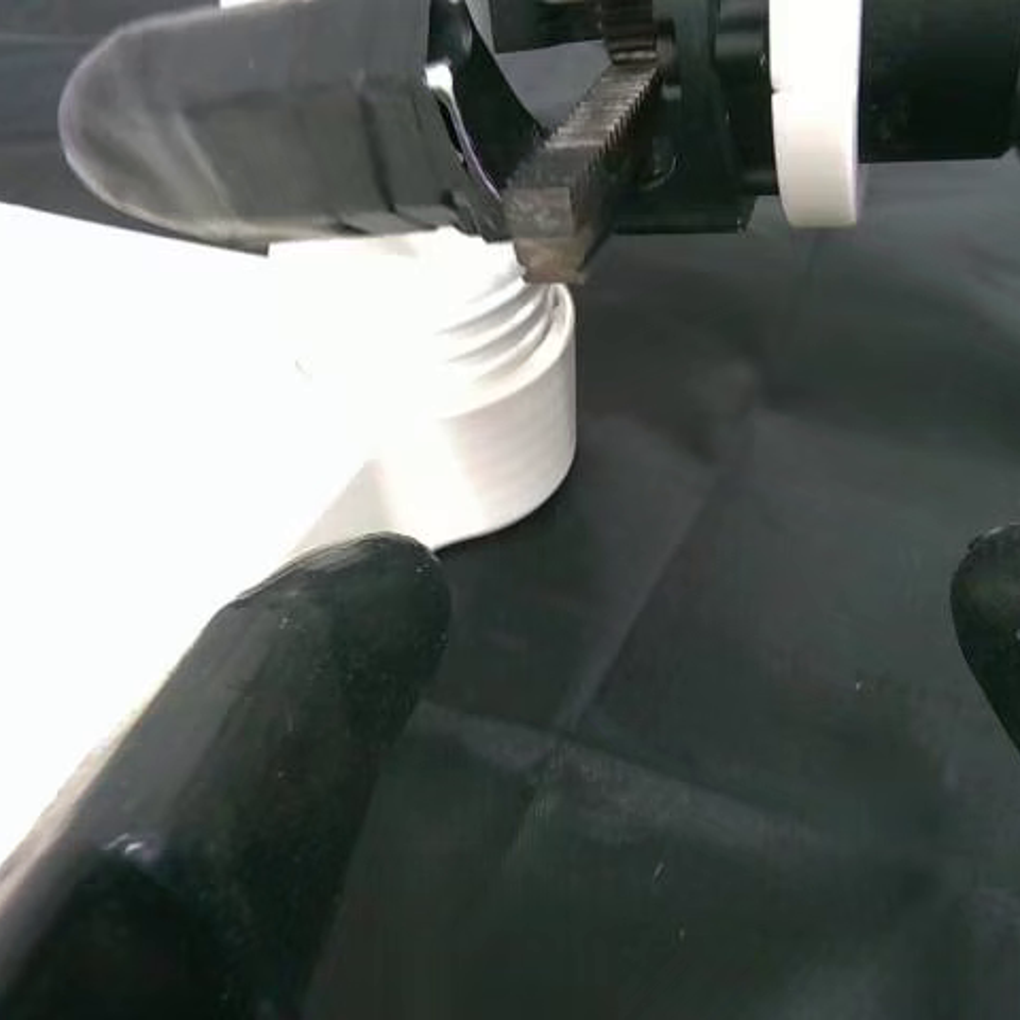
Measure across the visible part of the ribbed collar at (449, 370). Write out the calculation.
Real size ~ 4.5 cm
Endpoints: (344, 400), (575, 335)
Size in pixels = sqrt((575 - 344)**2 + (400 - 335)**2) = 240 px
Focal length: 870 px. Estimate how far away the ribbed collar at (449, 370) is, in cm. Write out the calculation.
Depth = focal length * real size / size in pixels = 870 * 4.5 / 240 = 16.3 cm
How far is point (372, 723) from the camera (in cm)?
7.6
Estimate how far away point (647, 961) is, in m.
0.117
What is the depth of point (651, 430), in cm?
19.4
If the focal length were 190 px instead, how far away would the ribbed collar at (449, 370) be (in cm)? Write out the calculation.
Depth = focal length * real size / size in pixels = 190 * 4.5 / 240 = 3.6 cm
